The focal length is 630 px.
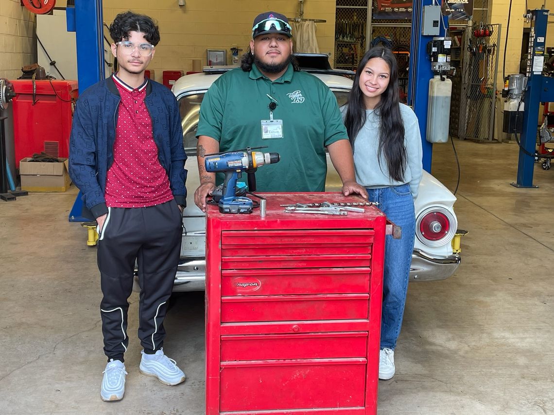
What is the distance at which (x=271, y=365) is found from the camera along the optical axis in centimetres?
248

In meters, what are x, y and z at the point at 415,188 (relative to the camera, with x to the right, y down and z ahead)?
(0.68, -0.10, 3.13)

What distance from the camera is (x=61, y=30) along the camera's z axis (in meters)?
10.3

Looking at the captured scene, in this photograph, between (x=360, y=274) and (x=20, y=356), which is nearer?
(x=360, y=274)

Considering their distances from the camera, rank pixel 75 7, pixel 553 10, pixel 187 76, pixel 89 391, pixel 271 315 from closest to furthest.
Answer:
pixel 271 315 < pixel 89 391 < pixel 187 76 < pixel 75 7 < pixel 553 10

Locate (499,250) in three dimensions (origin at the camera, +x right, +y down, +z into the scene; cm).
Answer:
(200, 38, 569)

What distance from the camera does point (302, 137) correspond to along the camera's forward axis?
3111mm

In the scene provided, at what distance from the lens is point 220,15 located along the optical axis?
1251 centimetres

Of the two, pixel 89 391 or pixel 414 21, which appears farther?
pixel 414 21

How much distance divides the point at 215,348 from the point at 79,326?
1.75 metres

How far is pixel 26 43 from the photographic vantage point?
33.5 ft

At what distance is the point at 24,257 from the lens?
17.1ft

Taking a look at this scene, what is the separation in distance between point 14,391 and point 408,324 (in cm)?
233

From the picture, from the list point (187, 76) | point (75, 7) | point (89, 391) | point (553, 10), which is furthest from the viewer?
point (553, 10)

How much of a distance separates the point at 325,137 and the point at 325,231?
0.88 m

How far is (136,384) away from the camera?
316cm

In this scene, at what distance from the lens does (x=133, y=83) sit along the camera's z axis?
9.32 feet

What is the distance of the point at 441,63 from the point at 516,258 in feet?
6.46

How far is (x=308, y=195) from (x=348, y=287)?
0.53 metres

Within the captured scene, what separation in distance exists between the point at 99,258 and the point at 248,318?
890mm

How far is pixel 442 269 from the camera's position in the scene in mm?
3523

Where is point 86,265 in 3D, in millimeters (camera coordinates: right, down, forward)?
(-1513, 463, 5020)

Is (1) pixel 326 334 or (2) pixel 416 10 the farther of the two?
(2) pixel 416 10
